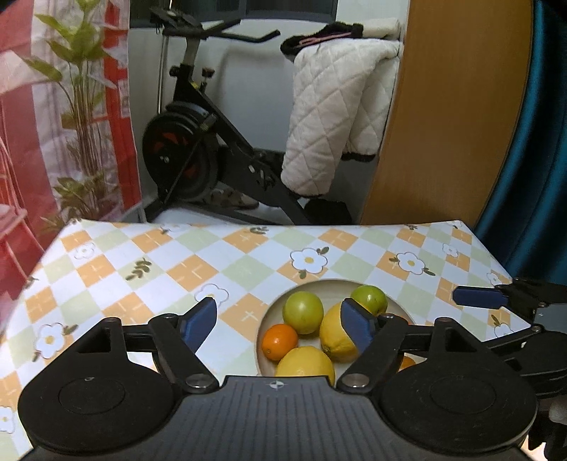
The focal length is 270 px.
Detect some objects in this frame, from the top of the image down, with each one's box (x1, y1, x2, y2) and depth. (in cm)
black exercise bike: [142, 7, 352, 225], 107.7 cm
white quilted jacket: [281, 38, 399, 196], 61.5 cm
round beige plate: [256, 279, 414, 378], 33.5 cm
green fruit: [350, 285, 388, 316], 29.2 cm
green fruit: [282, 291, 324, 334], 27.5 cm
yellow lemon: [319, 303, 358, 363], 24.7 cm
orange fruit: [261, 324, 298, 361], 25.4 cm
yellow lemon: [275, 346, 335, 385], 21.9 cm

